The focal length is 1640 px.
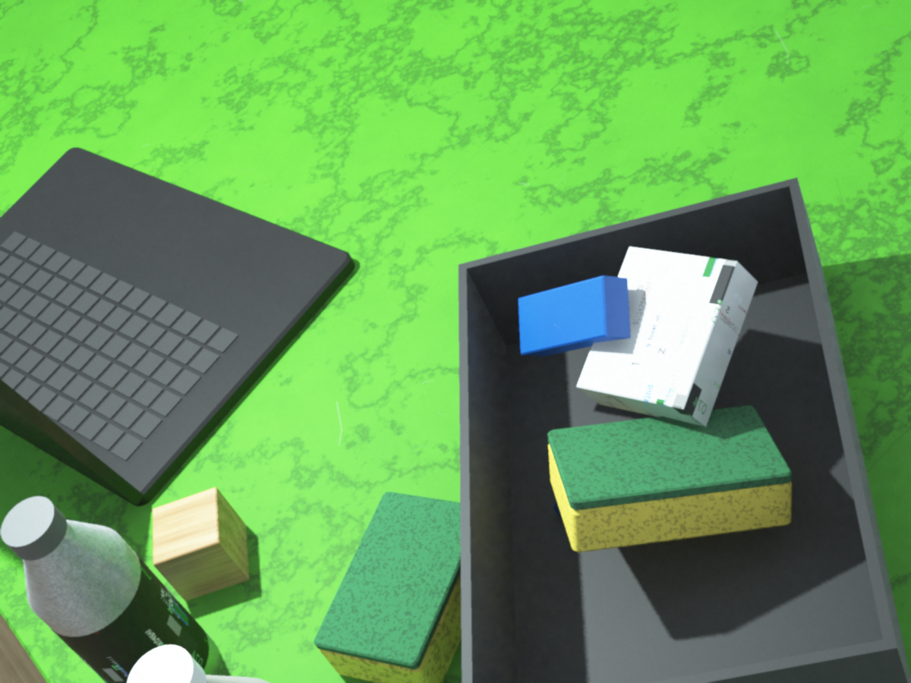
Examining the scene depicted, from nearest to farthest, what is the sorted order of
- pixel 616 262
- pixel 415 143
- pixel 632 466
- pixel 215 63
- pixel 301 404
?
pixel 632 466
pixel 616 262
pixel 301 404
pixel 415 143
pixel 215 63

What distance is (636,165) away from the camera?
1.073m

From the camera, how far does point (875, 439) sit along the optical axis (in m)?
0.874

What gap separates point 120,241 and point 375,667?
0.456m

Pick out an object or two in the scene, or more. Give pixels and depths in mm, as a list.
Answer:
- bottle (99, 593): 837 mm
- box (672, 336): 863 mm

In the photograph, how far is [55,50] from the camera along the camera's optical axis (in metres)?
1.418

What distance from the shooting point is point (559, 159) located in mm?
1103

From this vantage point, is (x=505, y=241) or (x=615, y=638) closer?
(x=615, y=638)

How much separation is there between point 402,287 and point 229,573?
0.757 ft

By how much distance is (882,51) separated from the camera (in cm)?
106.1

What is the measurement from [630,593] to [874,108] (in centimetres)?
36.8

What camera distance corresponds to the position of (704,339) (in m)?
0.851

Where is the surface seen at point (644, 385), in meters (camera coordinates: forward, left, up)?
(0.860, -0.099, -0.023)

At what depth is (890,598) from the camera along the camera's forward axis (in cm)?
77.6

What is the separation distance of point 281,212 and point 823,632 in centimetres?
52.7

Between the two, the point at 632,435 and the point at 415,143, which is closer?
the point at 632,435

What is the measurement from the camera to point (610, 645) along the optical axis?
0.846 metres

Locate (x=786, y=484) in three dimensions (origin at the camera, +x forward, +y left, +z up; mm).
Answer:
(818, -165, -71)
